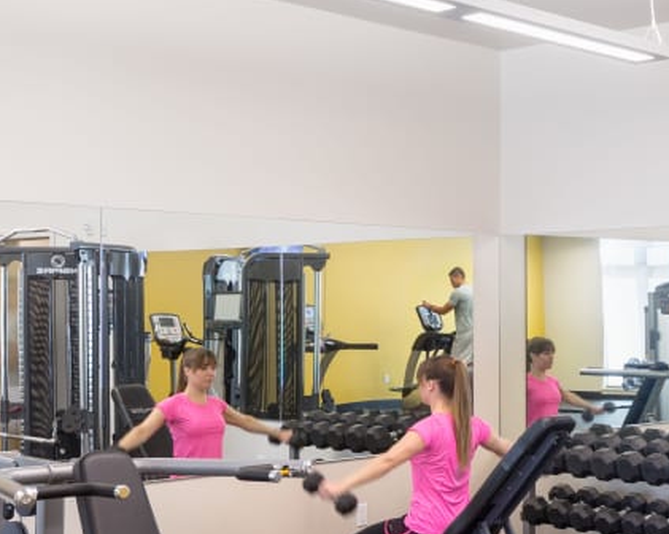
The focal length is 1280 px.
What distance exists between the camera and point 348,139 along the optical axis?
556 cm

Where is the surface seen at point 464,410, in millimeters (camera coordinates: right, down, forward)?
(473, 522, 4607)

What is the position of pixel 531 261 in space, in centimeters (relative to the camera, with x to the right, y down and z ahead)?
(95, -2, 616)

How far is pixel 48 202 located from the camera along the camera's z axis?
14.8 ft

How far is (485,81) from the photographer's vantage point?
6207mm

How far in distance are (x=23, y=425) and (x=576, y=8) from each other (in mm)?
2757

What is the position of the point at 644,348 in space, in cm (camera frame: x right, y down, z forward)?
(137, 36, 561)

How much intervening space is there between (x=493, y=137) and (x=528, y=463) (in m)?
2.38

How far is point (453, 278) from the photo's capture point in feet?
19.7

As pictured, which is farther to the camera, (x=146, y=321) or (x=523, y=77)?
(x=523, y=77)

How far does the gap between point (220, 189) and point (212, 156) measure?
0.13m

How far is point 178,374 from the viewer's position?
4.85 metres

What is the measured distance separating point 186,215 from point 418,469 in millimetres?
1314

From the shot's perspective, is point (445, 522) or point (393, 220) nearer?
point (445, 522)

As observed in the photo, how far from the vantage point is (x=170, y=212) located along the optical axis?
4.89 metres

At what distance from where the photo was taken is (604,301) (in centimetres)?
581

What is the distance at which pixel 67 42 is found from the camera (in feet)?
15.2

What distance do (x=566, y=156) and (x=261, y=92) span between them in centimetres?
157

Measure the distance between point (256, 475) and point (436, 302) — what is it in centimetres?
300

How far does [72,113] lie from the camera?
4613 millimetres
